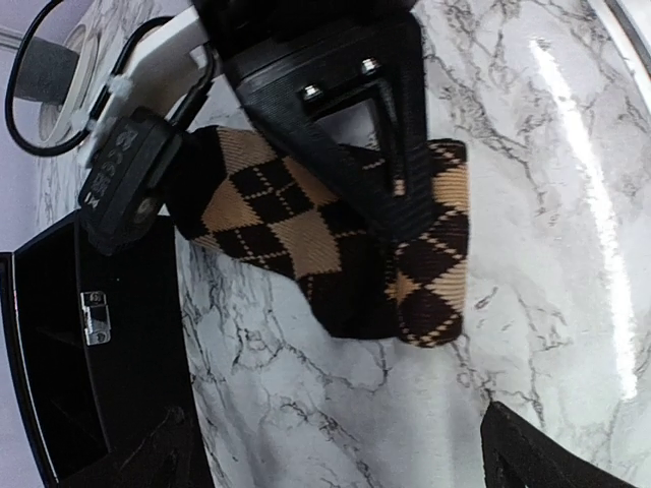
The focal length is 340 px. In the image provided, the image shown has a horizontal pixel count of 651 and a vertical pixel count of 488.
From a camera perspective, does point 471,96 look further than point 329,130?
No

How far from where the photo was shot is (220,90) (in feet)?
0.685

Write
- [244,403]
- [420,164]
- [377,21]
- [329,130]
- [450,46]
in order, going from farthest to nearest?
[244,403]
[329,130]
[450,46]
[420,164]
[377,21]

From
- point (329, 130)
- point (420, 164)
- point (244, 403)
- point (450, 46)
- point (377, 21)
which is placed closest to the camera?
point (377, 21)

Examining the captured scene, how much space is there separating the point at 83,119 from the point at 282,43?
6.9 cm

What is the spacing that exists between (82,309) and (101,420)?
0.224 feet

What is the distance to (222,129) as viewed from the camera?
186 millimetres

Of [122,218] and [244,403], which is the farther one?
[244,403]

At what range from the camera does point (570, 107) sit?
11.5 centimetres

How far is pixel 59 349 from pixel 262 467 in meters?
0.260

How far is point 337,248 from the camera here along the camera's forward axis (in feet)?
0.489

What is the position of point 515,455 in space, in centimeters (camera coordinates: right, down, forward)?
(4.7, 5.3, 6.9)

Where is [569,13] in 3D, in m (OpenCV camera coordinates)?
(0.113, -0.113, 0.109)

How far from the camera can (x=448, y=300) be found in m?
0.116

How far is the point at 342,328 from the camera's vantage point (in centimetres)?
14.8

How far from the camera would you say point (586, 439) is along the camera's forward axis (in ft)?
0.360

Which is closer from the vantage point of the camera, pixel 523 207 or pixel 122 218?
pixel 122 218

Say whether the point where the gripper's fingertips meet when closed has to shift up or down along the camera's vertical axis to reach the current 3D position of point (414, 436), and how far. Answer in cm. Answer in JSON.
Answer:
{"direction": "down", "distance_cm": 3.8}

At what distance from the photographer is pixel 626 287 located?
106 mm

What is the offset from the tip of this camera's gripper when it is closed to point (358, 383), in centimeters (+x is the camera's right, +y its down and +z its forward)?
(1.2, 1.3, 7.0)

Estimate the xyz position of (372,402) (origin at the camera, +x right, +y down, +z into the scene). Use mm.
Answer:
(20, 75, 159)

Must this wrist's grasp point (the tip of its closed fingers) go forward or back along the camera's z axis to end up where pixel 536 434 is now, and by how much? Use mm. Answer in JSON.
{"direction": "back", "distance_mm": 26}

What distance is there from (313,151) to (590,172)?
114 millimetres

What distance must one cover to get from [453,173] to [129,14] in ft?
1.393

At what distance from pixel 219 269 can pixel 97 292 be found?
0.078 metres

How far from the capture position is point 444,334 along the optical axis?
117 mm

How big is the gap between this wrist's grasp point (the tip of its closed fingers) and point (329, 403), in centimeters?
8.3
